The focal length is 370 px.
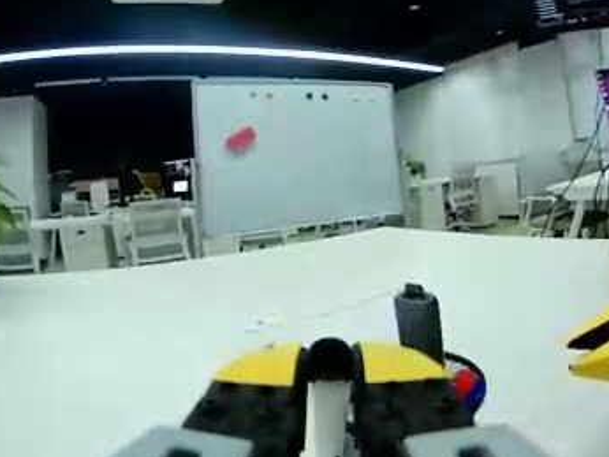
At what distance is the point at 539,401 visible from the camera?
0.252m

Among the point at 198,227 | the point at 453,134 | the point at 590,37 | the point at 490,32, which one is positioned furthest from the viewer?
the point at 453,134

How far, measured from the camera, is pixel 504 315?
44.3 cm

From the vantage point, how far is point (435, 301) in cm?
17.5

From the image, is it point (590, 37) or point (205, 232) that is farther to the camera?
point (590, 37)

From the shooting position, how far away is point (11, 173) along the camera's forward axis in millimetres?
3810

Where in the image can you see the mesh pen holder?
[476, 385]

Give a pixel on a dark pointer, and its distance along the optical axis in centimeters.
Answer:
(419, 317), 17.4 centimeters

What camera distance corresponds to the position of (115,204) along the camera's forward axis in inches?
196.56

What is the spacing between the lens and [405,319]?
0.582 ft

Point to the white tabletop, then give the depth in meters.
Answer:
[69,352], 0.440 meters

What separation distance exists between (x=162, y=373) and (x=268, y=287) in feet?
1.193

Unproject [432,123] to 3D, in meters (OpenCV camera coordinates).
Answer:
(2.065, -1.654, 5.573)

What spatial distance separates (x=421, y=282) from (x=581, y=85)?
15.071 ft

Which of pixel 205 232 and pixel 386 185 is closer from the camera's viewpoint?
pixel 205 232

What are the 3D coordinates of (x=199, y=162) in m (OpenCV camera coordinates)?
(-0.382, -0.230, 1.295)

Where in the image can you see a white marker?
(328, 413)

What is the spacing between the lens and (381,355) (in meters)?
0.096

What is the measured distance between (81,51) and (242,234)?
3242mm

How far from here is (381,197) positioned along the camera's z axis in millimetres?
1582

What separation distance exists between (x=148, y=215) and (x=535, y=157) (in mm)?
3218
